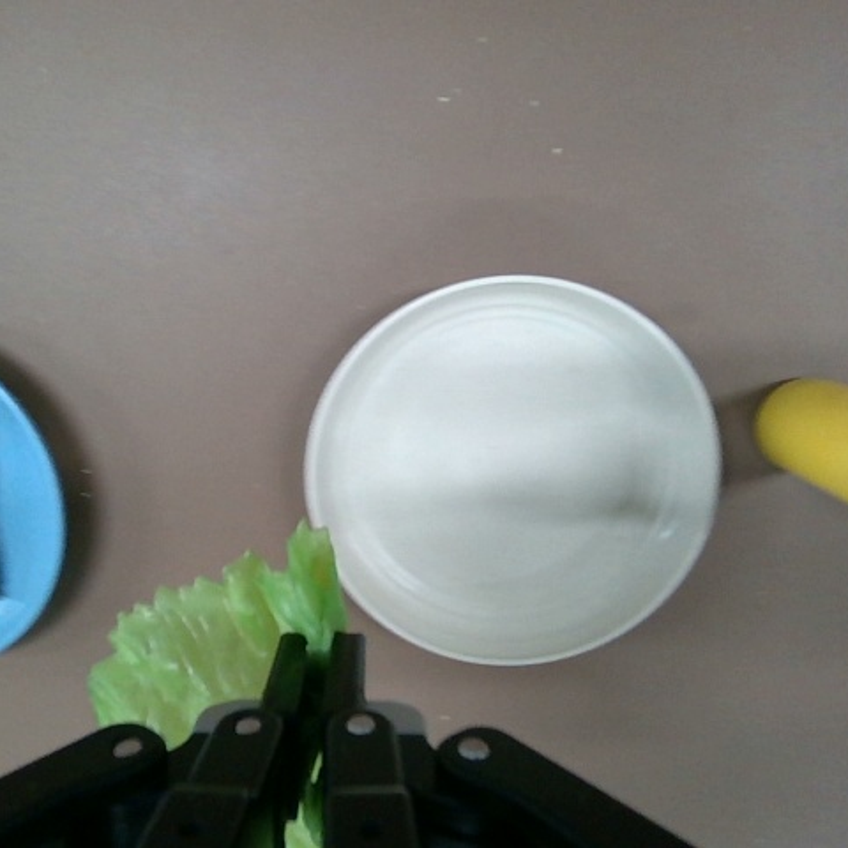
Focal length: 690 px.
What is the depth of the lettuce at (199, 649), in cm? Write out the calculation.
Actual size ≈ 7.2 cm
Endpoints: (94, 710), (334, 572)
Apparent size = sqrt((334 - 94)^2 + (710 - 572)^2) = 277 px
Depth = focal length * actual size / apparent size = 690 * 7.2 / 277 = 17.9 cm
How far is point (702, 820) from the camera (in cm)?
39.8
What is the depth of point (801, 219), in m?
0.322
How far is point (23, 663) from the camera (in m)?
0.408
